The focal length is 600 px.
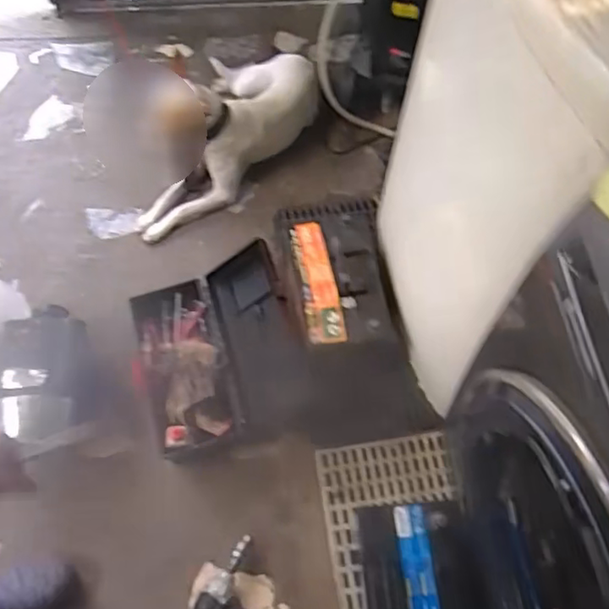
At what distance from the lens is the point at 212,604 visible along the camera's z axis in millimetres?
1073

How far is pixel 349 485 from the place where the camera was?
47.19 inches

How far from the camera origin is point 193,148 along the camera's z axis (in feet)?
4.52

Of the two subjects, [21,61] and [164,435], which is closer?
[164,435]

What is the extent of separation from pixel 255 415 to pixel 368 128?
2.784ft

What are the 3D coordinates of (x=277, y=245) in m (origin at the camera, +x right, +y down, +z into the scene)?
(-0.067, -0.143, 1.465)

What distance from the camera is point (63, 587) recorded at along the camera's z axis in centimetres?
105.0

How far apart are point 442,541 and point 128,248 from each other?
993mm

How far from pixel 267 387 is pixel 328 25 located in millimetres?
1224

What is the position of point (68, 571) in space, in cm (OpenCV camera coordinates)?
(-41.8, 47.4, 107.2)

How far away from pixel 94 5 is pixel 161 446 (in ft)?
4.87

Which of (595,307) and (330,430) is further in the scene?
(330,430)

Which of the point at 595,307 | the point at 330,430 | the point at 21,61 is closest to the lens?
the point at 595,307

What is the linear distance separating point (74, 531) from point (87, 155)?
941 mm

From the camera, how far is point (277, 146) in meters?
1.59

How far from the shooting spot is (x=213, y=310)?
131.6 cm

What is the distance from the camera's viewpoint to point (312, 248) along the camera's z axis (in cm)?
121.5

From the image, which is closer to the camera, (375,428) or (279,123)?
(375,428)

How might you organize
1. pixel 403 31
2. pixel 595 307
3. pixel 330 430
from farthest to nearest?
pixel 403 31 → pixel 330 430 → pixel 595 307

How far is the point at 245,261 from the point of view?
1295mm

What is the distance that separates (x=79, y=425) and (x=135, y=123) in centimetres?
72.9

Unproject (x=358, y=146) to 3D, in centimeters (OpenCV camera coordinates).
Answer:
(14.6, -42.8, 163.7)

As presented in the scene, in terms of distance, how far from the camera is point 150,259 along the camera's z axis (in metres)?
1.48
